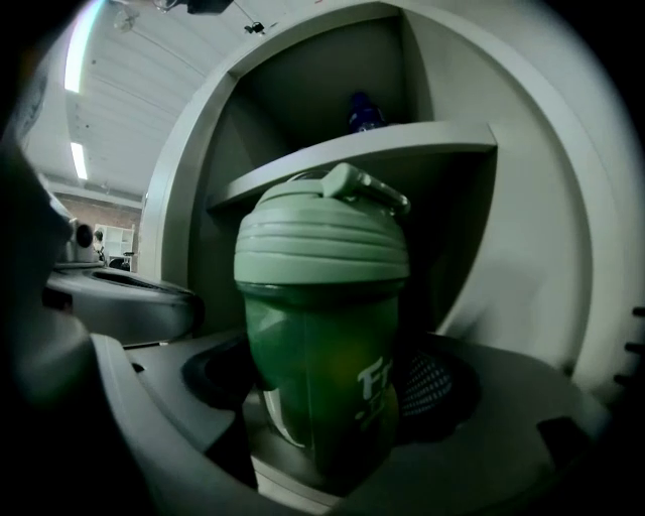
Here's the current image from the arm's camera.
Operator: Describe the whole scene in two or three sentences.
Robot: A green shaker bottle with a lighter green lid stands upright in the middle of the view, between the dark parts of a gripper. Behind it is a pale shelving unit with a curved look, and a small dark blue object sits on its upper shelf. On the left, a room with a white ceiling and bright strip lights can be seen.
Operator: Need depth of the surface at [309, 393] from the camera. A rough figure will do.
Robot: ~0.06 m
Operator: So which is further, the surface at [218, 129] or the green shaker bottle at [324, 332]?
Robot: the surface at [218, 129]
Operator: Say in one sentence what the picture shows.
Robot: The picture shows a wide-angle close-up of a green shaker bottle in front of a pale shelving unit, with parts of a gripper around it.
